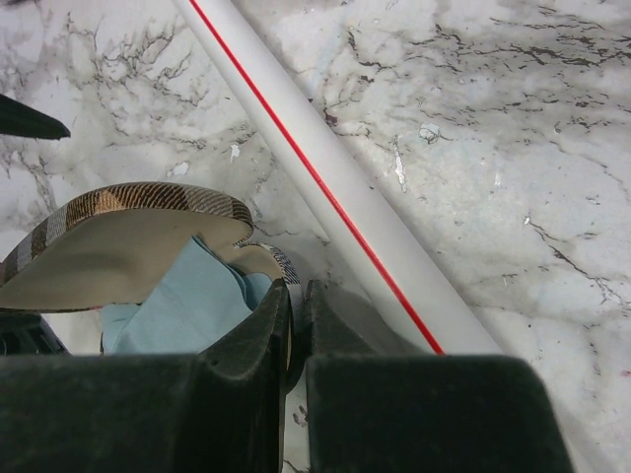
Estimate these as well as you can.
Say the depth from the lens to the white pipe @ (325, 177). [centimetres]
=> The depth is 13.9 cm.
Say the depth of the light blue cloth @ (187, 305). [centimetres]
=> The depth is 17.0 cm.
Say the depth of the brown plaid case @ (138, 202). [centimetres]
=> The depth is 10.6 cm.
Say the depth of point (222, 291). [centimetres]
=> The depth is 16.0 cm.
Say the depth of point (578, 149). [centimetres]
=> The depth is 12.3 cm.
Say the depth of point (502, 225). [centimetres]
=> The depth is 13.3 cm.
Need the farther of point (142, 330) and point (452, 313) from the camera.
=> The more distant is point (142, 330).
